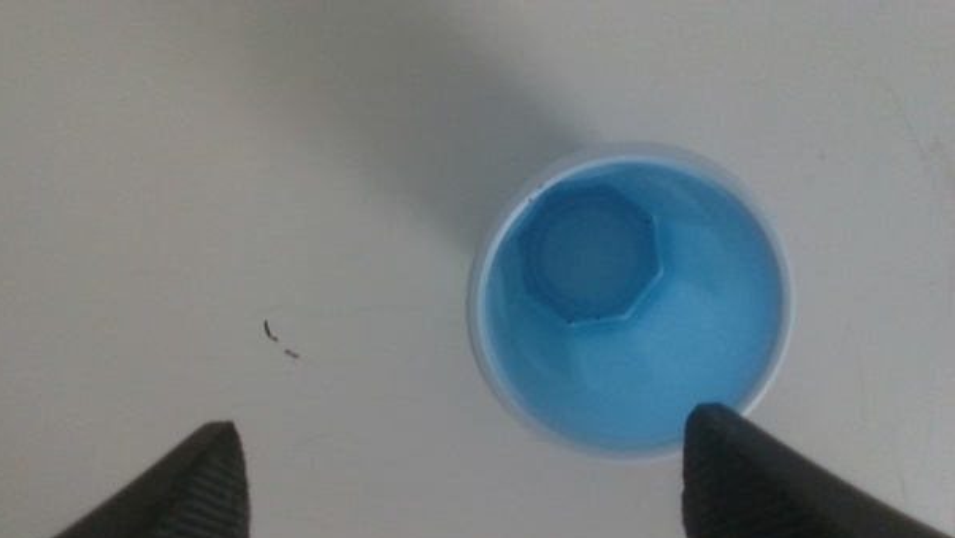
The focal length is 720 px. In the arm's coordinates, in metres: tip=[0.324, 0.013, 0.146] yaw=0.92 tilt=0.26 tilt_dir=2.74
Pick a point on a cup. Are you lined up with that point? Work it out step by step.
Cup: pixel (630, 302)
Where the gripper would land: (483, 389)
Gap right in the image ≈ 0.045 m
Gap up in the image ≈ 0.007 m
Image right, in the arm's axes = (cos(yaw), sin(yaw)) = (cos(0.92), sin(0.92)) = (0.606, 0.796)
Image up, in the arm's axes = (-sin(yaw), cos(yaw)) = (-0.796, 0.606)
Move = gap right × image right + gap up × image up = 0.045 × (0.606, 0.796) + 0.007 × (-0.796, 0.606) = (0.022, 0.040) m
Target = tip + move = (0.324, 0.013) + (0.022, 0.040) = (0.346, 0.053) m
Distance to move = √(0.022² + 0.040²) = 0.046 m
Lined up (within 0.02 m)? 0.046 ≥ 0.02, so no
